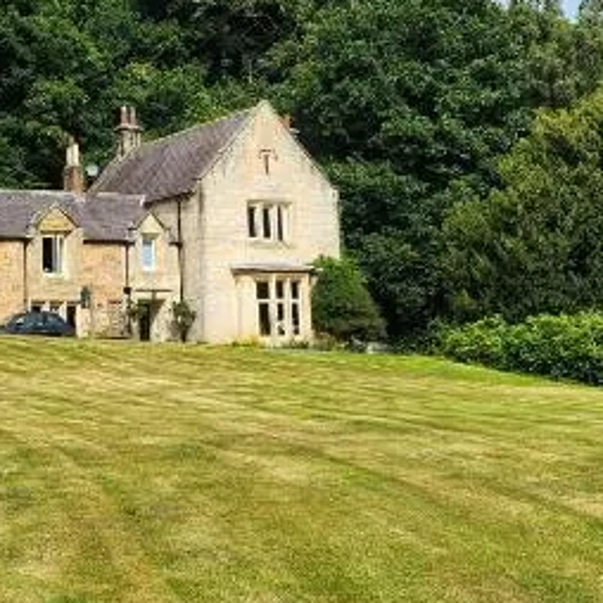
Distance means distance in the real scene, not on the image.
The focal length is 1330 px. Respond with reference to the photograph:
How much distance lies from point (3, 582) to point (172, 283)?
158ft

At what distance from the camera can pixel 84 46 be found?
77.3 meters

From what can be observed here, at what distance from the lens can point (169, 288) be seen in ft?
192

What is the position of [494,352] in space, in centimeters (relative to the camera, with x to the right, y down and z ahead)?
(612, 158, 4316)

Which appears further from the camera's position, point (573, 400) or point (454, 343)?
point (454, 343)

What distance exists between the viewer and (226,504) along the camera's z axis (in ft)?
45.3

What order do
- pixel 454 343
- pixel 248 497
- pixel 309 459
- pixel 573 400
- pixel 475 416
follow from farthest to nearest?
pixel 454 343 → pixel 573 400 → pixel 475 416 → pixel 309 459 → pixel 248 497

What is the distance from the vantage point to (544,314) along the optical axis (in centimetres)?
4499

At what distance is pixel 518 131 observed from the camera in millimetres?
61588

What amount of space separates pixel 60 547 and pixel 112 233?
152 feet

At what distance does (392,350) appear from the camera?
185 feet

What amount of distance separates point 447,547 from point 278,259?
46230 mm

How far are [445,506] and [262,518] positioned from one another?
6.47 feet

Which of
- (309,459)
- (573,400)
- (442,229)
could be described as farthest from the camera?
(442,229)

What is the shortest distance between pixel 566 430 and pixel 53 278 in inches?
1527

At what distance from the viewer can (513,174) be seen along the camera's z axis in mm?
50156

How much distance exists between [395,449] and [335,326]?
130ft

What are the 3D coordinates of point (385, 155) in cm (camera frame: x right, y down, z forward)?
(390, -678, 6184)

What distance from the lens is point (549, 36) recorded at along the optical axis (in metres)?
68.8

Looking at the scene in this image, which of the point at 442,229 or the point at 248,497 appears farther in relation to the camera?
the point at 442,229

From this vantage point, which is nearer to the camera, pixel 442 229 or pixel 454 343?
pixel 454 343

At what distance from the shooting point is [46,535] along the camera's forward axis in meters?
12.4

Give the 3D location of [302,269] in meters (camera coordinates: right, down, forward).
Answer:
(0.04, -1.41, 58.26)
